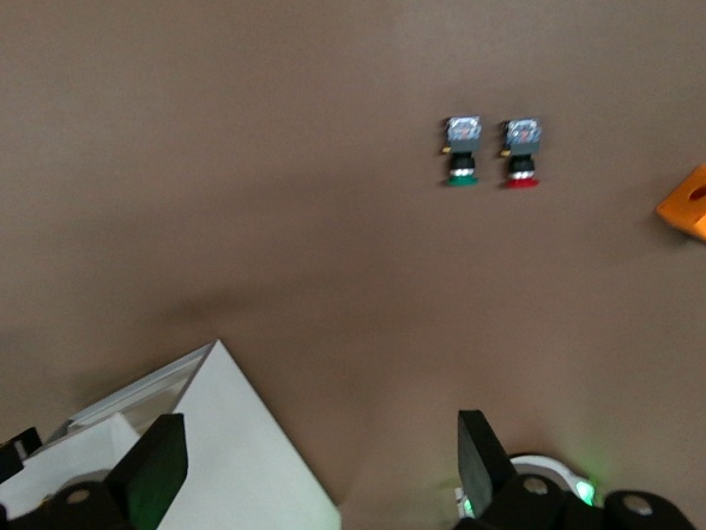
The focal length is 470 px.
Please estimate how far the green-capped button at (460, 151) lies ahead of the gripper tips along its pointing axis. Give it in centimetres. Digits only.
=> 38.6
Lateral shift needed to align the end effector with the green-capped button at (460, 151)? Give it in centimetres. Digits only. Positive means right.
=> 13.9
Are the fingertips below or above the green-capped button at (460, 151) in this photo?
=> below
